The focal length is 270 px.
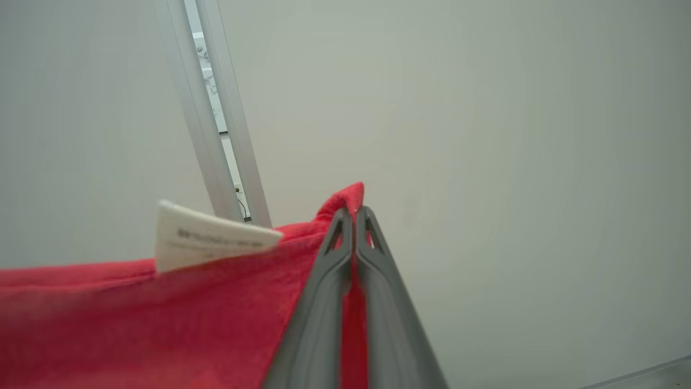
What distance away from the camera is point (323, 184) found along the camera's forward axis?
44.2 cm

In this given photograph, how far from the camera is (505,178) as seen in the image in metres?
0.462

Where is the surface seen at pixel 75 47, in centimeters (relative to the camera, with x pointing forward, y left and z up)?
(35.3, 38.0, 20.6)

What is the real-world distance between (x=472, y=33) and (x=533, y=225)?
351 mm

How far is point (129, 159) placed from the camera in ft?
1.318

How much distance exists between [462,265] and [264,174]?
392 millimetres

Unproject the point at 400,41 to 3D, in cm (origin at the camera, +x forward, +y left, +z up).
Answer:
(40.0, -8.4, 23.1)

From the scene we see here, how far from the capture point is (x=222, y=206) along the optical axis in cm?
43.6

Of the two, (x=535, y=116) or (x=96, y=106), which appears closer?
(x=96, y=106)

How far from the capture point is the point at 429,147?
0.441 metres

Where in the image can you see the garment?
(162,319)

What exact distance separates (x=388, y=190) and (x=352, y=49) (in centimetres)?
22.8

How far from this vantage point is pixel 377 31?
1.295ft

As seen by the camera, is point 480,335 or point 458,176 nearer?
point 458,176

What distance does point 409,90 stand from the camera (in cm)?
41.8

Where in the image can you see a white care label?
(210, 241)

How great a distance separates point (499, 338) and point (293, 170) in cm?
53.1

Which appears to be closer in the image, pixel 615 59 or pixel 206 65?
pixel 206 65

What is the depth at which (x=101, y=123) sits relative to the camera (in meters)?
0.384
